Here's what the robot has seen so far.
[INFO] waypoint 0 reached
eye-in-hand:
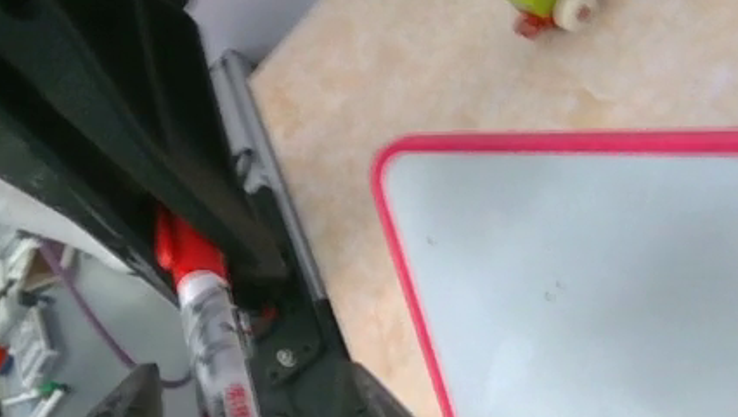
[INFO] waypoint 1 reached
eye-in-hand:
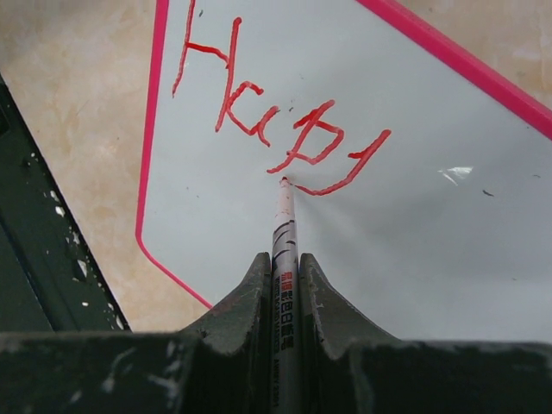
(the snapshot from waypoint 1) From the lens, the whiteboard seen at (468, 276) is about 166 millimetres away.
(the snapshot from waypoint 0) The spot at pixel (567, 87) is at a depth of 545 millimetres.
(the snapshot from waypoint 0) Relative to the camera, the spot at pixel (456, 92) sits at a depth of 610 millimetres.
